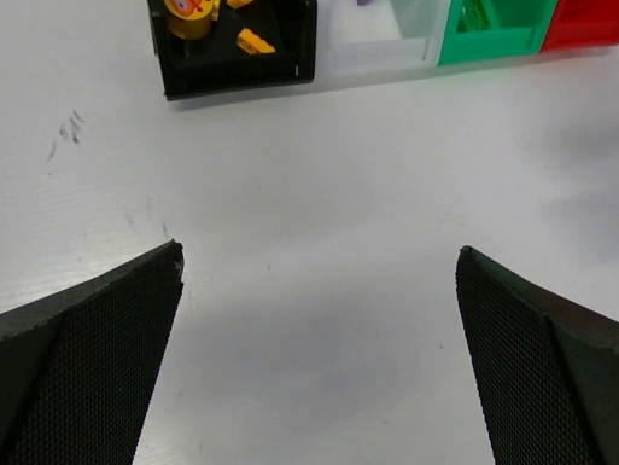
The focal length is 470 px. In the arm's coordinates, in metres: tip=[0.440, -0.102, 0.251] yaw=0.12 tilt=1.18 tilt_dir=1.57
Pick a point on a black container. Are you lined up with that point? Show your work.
Black container: pixel (205, 67)
Going straight down, the gripper lands at: (245, 300)
Gap right in the picture: about -0.045 m
Gap up in the picture: about 0.168 m
Picture right, in the arm's axes = (cos(yaw), sin(yaw)) = (cos(0.12), sin(0.12)) = (0.993, 0.120)
Picture up, in the arm's axes = (-sin(yaw), cos(yaw)) = (-0.120, 0.993)
Move = gap right * picture right + gap up * picture up = -0.045 * (0.993, 0.120) + 0.168 * (-0.120, 0.993) = (-0.065, 0.161) m
New position = tip + move = (0.440, -0.102) + (-0.065, 0.161) = (0.375, 0.059) m
Distance to move = sqrt((-0.065)^2 + 0.161^2) = 0.174 m
Lined up (within 0.02 m)? 0.174 >= 0.02, so no
